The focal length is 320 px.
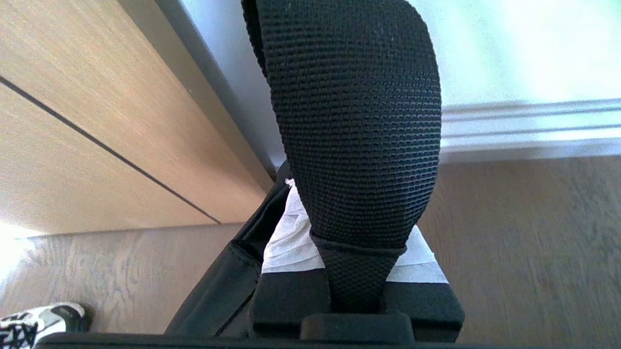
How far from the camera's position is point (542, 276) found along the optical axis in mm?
611

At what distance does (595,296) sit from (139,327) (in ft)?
2.917

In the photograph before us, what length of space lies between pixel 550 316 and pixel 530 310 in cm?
3.4

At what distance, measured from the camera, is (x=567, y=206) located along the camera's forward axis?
659 mm

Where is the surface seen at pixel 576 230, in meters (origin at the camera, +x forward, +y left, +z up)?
(0.639, -0.541, -0.105)

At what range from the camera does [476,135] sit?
0.668 meters

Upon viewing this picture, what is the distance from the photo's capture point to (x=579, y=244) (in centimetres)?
62.8

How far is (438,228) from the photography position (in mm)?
666

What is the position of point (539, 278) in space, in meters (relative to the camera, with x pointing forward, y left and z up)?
(0.610, -0.444, -0.194)

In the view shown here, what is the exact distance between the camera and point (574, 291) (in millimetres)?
595

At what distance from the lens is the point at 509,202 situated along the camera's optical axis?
0.674 m

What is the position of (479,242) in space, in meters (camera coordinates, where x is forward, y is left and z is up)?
(0.647, -0.346, -0.130)

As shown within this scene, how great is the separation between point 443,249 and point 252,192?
15.93 inches

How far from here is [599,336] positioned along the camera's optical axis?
22.15 inches

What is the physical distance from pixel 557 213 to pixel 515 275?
0.554 feet

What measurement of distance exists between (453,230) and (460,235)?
17 mm

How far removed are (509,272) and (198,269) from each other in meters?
0.637

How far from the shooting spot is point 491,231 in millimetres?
653
